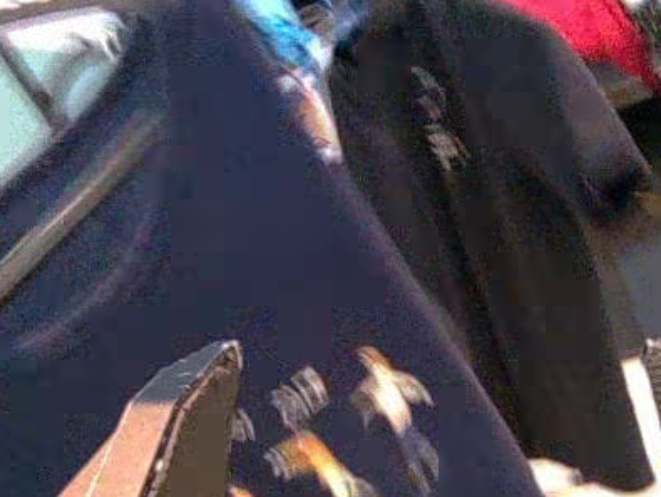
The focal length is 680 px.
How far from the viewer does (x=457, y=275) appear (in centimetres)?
68.1

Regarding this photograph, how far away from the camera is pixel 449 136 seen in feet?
1.99

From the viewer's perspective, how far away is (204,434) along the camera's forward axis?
0.311ft

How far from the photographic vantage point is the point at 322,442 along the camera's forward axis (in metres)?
0.32

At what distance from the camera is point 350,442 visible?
1.053 ft

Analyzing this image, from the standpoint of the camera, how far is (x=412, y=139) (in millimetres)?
637

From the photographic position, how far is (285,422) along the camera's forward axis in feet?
1.00

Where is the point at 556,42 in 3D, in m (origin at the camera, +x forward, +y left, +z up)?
(0.495, -0.164, 0.149)

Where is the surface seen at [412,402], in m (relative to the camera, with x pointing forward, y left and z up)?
(0.336, -0.040, -0.076)

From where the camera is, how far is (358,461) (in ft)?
1.06

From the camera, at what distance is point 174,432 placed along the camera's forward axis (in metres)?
0.09

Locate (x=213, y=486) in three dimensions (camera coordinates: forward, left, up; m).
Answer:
(0.095, 0.016, -0.033)
